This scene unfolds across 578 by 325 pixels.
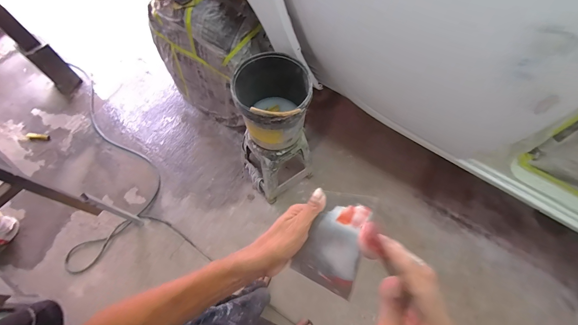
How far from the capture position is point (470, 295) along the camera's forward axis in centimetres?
132.6

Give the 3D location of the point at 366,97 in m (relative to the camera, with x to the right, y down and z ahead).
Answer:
(0.330, -0.278, 1.131)

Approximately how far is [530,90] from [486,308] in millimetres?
1173

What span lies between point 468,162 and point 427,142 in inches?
6.76

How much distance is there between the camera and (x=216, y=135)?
5.790 ft

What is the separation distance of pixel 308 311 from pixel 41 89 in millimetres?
2112

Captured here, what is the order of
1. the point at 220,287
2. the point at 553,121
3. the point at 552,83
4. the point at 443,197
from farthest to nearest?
the point at 443,197 → the point at 553,121 → the point at 552,83 → the point at 220,287

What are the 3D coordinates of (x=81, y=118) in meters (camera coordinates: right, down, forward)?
(-1.319, -0.277, 1.706)

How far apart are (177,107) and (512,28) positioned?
1.756 meters

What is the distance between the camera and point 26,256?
1.400 metres

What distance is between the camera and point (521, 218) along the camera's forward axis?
62.26 inches

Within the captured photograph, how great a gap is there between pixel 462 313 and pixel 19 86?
287.2cm

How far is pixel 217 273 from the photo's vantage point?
13.86 inches

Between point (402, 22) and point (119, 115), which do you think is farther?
point (119, 115)

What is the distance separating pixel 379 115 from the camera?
1173mm

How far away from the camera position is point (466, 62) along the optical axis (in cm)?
78.9

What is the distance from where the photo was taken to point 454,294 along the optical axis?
1.293 meters

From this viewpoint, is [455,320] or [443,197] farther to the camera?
[443,197]

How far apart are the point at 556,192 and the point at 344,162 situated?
3.352ft

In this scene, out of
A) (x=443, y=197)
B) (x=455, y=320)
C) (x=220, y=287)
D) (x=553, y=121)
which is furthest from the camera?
(x=443, y=197)

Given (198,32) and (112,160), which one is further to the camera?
(112,160)

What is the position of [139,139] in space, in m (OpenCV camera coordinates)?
(-0.969, -0.151, 1.731)

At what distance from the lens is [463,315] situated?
128.0 cm
